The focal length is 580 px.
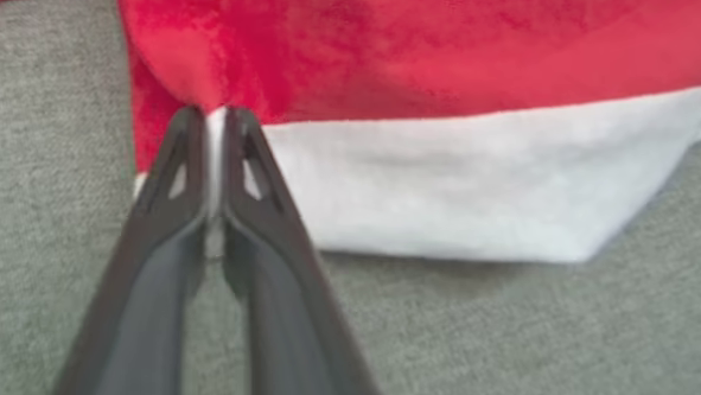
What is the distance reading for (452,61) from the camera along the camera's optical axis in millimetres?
115

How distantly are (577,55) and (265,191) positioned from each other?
0.257ft

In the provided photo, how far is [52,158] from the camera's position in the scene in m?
0.098

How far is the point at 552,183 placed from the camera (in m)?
0.122

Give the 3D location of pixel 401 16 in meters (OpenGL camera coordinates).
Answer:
(0.010, 0.033, -0.107)

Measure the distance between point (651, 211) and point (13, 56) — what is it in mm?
155

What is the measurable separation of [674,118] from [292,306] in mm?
104

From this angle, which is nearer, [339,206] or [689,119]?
[339,206]

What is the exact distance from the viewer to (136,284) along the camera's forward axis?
2.63 inches

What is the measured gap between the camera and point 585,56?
0.131m

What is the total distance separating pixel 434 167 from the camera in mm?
113

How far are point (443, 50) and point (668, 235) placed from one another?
0.086m

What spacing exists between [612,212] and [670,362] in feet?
0.139

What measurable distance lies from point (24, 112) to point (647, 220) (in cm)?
14.8

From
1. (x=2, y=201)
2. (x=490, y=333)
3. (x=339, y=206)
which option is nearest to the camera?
(x=2, y=201)

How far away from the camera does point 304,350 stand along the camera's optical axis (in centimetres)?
6.7

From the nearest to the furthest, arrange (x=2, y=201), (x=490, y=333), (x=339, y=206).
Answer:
(x=2, y=201) < (x=339, y=206) < (x=490, y=333)

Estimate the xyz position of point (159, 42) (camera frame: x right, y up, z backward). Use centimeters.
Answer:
(-3.4, 2.8, -9.8)

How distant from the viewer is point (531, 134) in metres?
0.116

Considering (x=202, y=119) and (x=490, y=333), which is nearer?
(x=202, y=119)

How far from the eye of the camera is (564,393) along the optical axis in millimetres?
138

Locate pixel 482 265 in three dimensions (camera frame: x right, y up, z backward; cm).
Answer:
(2.7, -1.3, -13.7)

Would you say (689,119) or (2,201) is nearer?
(2,201)
